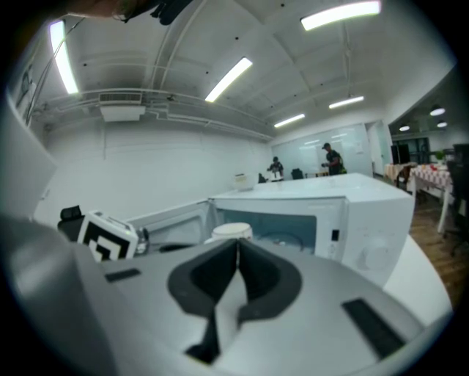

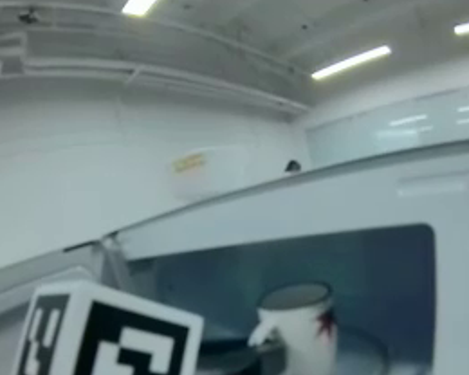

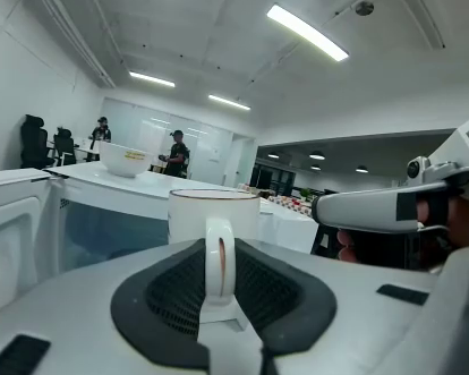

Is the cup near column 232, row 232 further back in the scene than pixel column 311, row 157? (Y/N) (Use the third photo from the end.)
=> N
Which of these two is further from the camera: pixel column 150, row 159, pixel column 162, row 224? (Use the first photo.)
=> pixel column 150, row 159
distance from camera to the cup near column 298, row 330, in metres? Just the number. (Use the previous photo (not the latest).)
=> 0.21
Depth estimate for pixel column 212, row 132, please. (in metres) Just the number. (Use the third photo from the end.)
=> 3.54
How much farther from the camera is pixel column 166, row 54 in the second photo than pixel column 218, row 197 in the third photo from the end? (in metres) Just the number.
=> 3.29
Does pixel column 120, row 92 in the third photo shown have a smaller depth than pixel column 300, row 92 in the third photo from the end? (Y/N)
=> N
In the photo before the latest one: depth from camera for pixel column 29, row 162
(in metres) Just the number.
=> 2.53
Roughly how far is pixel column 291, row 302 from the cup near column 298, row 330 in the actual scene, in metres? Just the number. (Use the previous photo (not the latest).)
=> 0.03
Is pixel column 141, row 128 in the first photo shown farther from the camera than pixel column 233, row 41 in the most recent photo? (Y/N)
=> N
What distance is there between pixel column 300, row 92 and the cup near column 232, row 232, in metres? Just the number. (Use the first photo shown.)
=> 4.98
